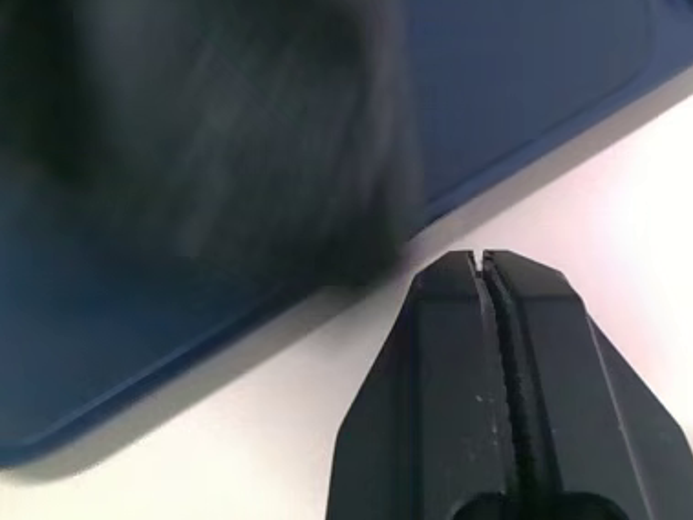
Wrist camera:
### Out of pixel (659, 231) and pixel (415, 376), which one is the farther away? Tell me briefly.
Of pixel (659, 231) and pixel (415, 376), the one farther from the camera is pixel (659, 231).

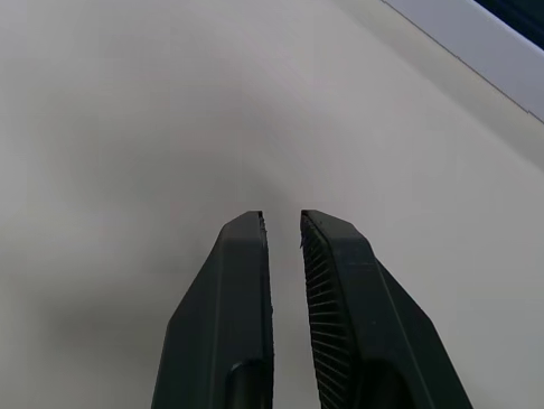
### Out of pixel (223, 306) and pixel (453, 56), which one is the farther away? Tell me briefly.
Of pixel (223, 306) and pixel (453, 56), the one farther from the camera is pixel (453, 56).

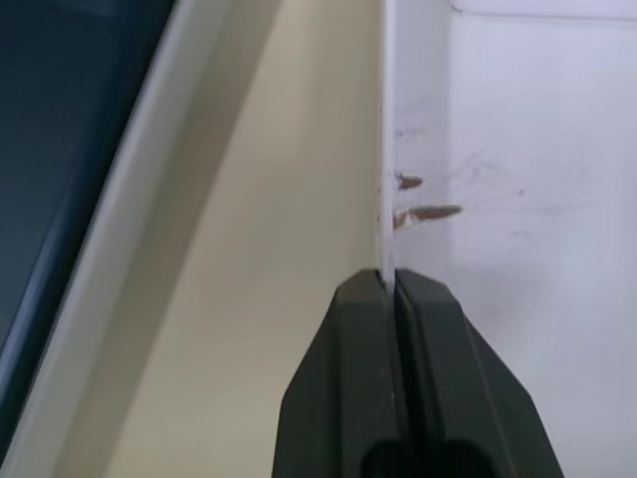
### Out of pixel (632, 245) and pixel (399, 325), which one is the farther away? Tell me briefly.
Of pixel (632, 245) and pixel (399, 325), the one farther from the camera is pixel (632, 245).

